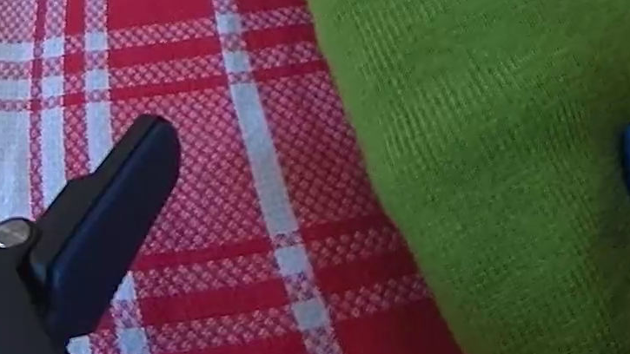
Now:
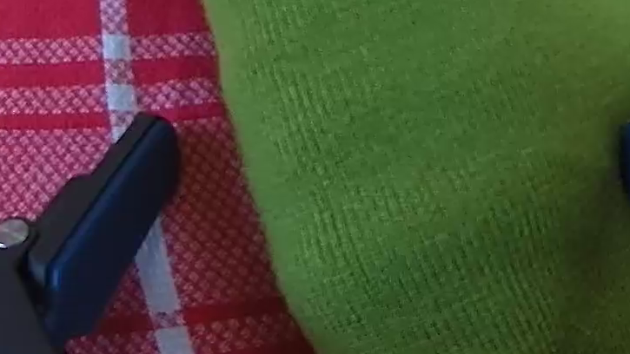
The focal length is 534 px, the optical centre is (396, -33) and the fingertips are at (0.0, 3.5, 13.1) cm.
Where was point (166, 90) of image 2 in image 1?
[275, 53]
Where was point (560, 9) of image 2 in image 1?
out of view
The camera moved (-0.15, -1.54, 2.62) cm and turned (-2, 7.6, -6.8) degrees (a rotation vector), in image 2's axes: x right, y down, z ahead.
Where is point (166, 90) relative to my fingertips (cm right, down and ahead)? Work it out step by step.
Match in image 1: (275, 53)
Lens distortion: too large to triangulate
Depth by eye ≈ 11.7 cm
Right of the camera ≈ -5.5 cm
Down from the camera ≈ 3.0 cm
Offset = (right, down, depth) - fingertips = (-5.5, 3.0, 11.7) - (0.0, 3.5, 13.1) = (-5.5, -0.5, -1.4) cm
If I closed now, would that point be between the fingertips? no
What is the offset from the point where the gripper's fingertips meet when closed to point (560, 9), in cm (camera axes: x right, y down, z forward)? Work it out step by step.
Match in image 1: out of view, so can't triangulate
Depth by eye ≈ 11.8 cm
Right of the camera ≈ 3.8 cm
Down from the camera ≈ 1.0 cm
Offset = (right, down, depth) - fingertips = (3.8, 1.0, 11.8) - (0.0, 3.5, 13.1) = (3.8, -2.5, -1.3) cm
If I closed now, would that point be between the fingertips? no
